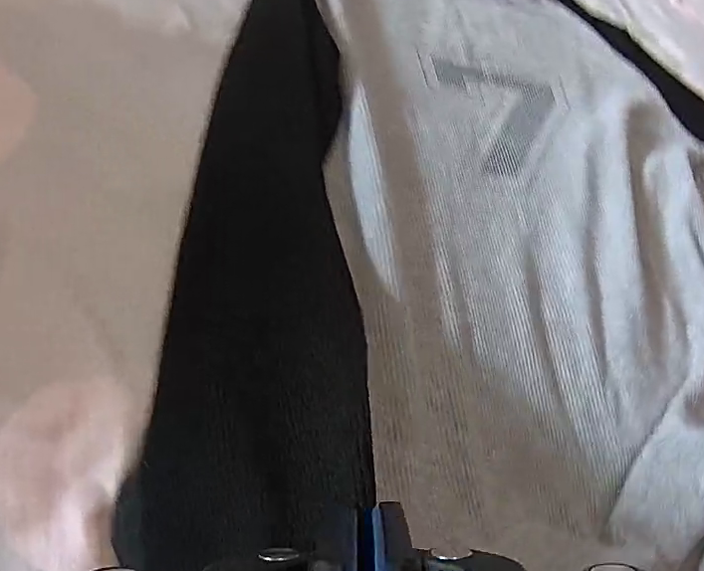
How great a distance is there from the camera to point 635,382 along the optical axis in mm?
332

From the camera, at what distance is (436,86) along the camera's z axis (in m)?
0.429

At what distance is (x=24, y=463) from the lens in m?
0.226

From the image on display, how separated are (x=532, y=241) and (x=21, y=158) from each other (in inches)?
9.83

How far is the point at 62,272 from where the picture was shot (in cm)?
27.4

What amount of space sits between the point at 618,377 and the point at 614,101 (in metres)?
0.238

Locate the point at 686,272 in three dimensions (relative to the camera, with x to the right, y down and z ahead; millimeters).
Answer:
(194, -10, 401)

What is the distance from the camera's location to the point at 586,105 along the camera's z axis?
0.477m

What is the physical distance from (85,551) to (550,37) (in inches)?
18.40

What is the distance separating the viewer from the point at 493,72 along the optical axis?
464 millimetres

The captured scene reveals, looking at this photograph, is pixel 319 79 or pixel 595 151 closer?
pixel 319 79

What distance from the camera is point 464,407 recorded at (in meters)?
0.292

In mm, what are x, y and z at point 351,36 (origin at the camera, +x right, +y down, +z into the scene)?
(-1, -145, 415)

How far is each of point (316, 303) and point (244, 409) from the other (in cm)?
5.4

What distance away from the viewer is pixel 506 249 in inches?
14.28

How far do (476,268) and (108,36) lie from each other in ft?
0.739

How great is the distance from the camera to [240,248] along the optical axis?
11.45 inches

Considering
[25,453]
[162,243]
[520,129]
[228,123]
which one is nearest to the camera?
[25,453]

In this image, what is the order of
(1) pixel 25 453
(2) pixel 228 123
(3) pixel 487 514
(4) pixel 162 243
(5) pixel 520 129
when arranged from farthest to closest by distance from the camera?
(5) pixel 520 129, (2) pixel 228 123, (4) pixel 162 243, (3) pixel 487 514, (1) pixel 25 453

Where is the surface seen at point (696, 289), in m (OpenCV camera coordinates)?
(0.197, 0.000, 0.394)

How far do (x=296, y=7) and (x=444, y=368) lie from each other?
8.83 inches

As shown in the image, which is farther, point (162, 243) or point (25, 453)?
point (162, 243)
